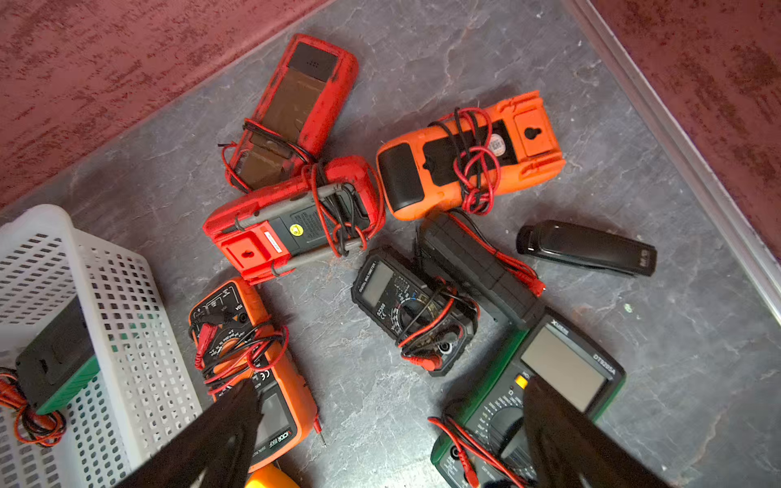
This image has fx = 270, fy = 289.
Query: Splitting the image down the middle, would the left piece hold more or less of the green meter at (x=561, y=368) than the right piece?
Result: less
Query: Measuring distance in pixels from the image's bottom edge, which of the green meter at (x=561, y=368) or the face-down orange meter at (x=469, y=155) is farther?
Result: the face-down orange meter
